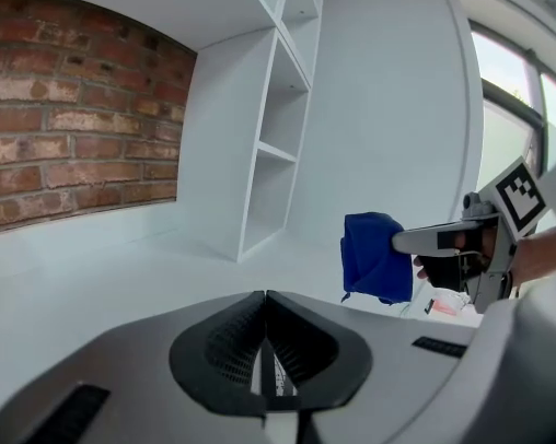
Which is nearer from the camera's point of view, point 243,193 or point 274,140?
point 243,193

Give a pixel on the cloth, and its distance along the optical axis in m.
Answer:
(375, 256), 0.196 m

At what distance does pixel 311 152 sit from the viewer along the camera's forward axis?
1.921 feet

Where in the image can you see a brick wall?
(43,136)

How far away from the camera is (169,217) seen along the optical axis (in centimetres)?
39.0

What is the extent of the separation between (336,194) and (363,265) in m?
0.419

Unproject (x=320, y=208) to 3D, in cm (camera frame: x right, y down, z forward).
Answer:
(15.4, -4.9, 59.5)

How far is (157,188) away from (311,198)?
51.5 cm

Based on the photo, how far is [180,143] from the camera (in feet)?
1.394

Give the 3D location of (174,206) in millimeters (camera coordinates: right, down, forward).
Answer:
(-281, -40, 398)

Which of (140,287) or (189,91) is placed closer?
(140,287)

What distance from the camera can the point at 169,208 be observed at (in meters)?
0.384

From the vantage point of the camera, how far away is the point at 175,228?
1.370 ft

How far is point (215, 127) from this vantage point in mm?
300

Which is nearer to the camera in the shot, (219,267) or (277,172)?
(219,267)

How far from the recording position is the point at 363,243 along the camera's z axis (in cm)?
20.5

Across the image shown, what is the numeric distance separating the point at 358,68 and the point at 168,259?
0.962 metres

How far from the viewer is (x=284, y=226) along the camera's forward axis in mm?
599

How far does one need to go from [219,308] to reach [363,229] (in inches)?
7.73
